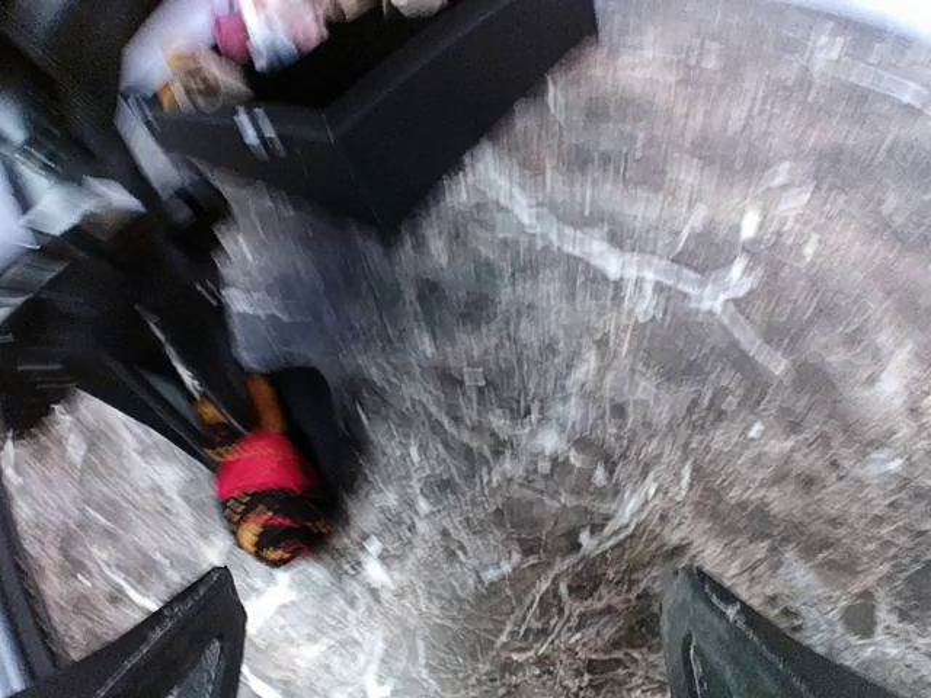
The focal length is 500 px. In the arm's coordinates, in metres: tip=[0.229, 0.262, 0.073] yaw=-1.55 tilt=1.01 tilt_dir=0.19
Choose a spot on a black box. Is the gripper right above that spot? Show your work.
Black box: at (357, 127)
Spot straight below the gripper: (510, 608)
Error right in the image ≈ -0.045 m
Error up in the image ≈ 0.185 m
Image right, in the arm's axes = (cos(yaw), sin(yaw)) = (cos(-1.55), sin(-1.55)) = (0.021, -1.000)
Image up, in the arm's axes = (-sin(yaw), cos(yaw)) = (1.000, 0.021)
Move = error right × image right + error up × image up = -0.045 × (0.021, -1.000) + 0.185 × (1.000, 0.021) = (0.184, 0.049) m
Goal = tip + move = (0.229, 0.262) + (0.184, 0.049) = (0.413, 0.311) m
Length of the move = √(0.184² + 0.049²) = 0.190 m
Lined up (within 0.02 m)? 0.190 ≥ 0.02, so no
